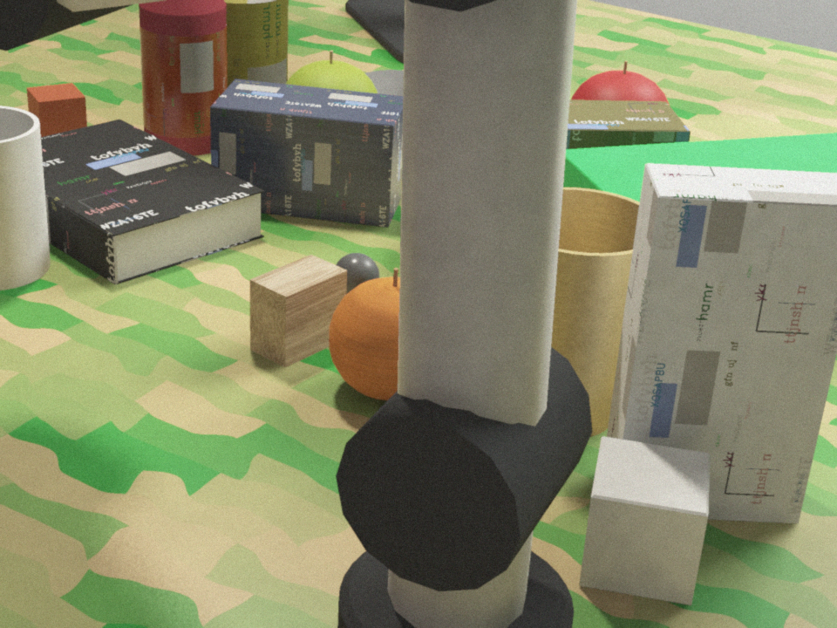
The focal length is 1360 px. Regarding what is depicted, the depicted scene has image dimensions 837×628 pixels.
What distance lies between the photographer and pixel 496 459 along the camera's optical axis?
474 mm

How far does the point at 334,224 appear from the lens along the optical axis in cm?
96.0

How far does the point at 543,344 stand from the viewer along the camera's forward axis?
0.488m

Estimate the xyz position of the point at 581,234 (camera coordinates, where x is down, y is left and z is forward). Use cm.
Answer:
(-4.4, -8.9, 74.6)

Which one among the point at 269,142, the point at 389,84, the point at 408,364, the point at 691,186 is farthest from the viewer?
the point at 389,84

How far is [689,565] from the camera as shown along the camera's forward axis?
0.601 m

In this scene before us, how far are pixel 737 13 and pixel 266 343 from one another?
3286 millimetres

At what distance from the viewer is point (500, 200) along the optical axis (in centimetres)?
44.9

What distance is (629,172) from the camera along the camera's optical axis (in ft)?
2.859

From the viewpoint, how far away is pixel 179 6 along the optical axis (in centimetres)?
100.8

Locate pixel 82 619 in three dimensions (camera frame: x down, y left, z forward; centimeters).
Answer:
(13.0, 14.3, 58.1)

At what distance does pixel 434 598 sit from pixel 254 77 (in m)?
0.665

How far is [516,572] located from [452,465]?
0.239 feet

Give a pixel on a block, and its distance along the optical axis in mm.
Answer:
(295, 309), 768 mm

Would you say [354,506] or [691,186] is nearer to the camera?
[354,506]

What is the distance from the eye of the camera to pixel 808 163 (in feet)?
2.964

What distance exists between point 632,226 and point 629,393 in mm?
126

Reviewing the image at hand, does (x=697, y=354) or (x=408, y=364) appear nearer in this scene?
(x=408, y=364)
